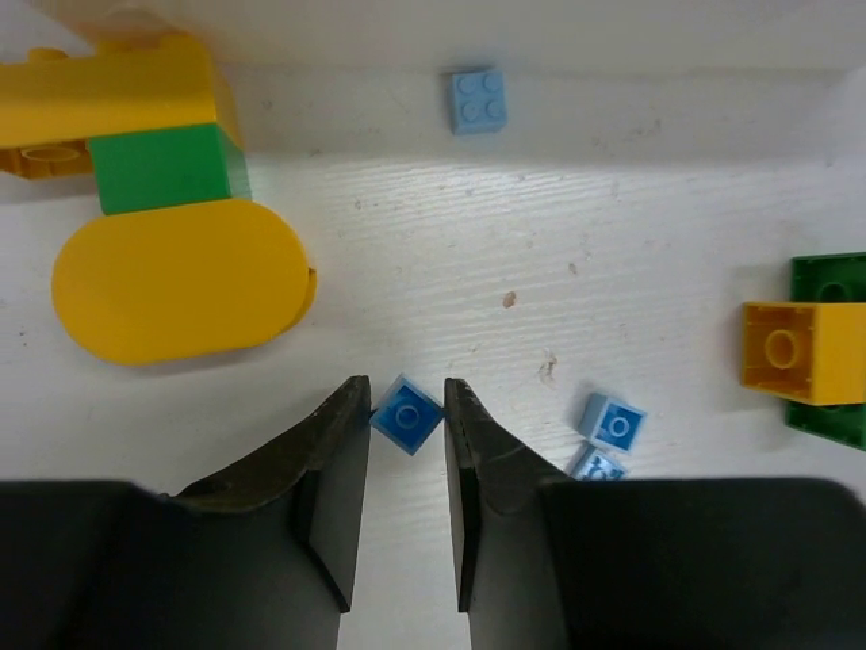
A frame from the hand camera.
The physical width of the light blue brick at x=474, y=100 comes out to 0.7 inches.
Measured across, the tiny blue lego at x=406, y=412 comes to 0.7 inches.
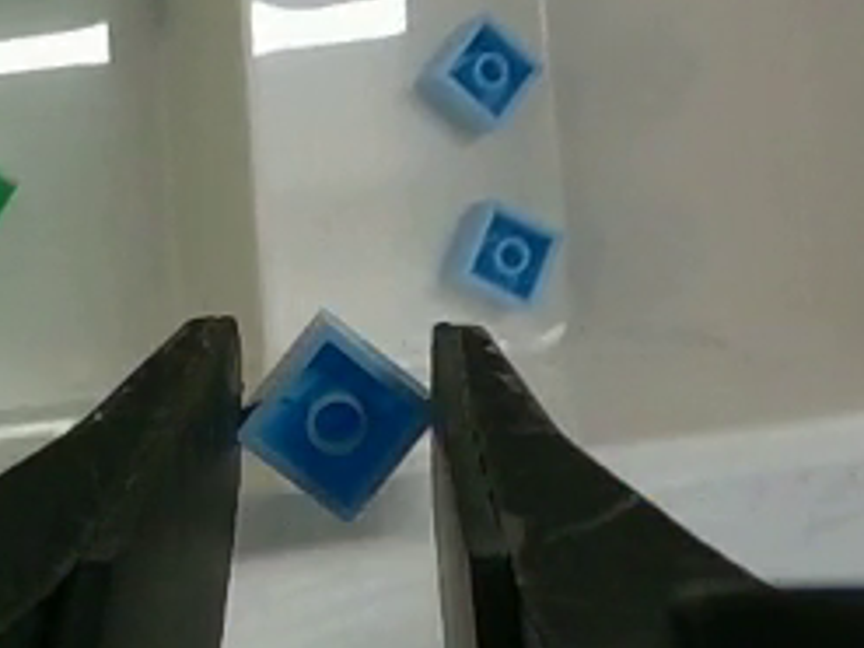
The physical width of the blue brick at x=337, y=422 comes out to 0.7 inches.
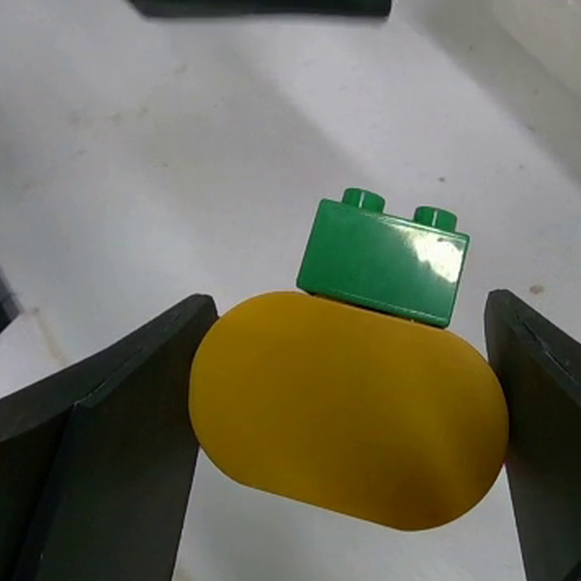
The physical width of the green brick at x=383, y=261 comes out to 0.8 inches.
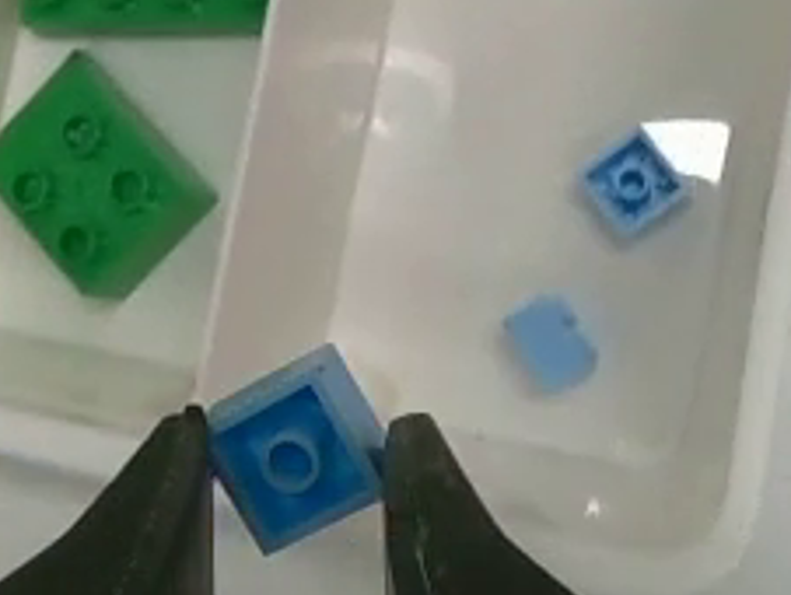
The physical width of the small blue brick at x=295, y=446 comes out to 0.7 inches.
